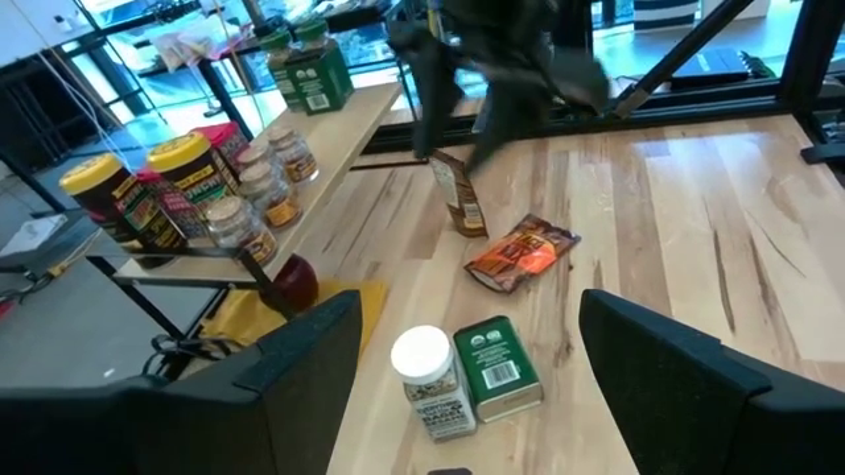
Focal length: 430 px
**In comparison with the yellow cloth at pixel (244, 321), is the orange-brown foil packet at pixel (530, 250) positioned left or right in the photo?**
right

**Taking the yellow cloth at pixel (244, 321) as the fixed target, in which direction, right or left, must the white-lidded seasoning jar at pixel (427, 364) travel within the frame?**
left

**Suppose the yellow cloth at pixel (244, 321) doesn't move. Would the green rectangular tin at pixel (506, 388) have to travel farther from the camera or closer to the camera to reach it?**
farther

